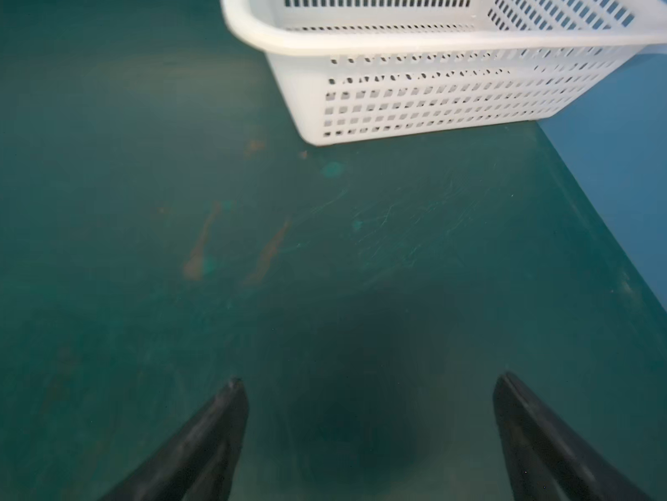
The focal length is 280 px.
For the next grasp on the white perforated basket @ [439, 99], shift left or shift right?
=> Right, no doubt.
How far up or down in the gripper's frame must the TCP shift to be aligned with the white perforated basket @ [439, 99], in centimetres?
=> It's 7.5 centimetres up in the gripper's frame.
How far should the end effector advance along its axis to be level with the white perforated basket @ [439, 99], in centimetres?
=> 18.0 centimetres along the approach axis.
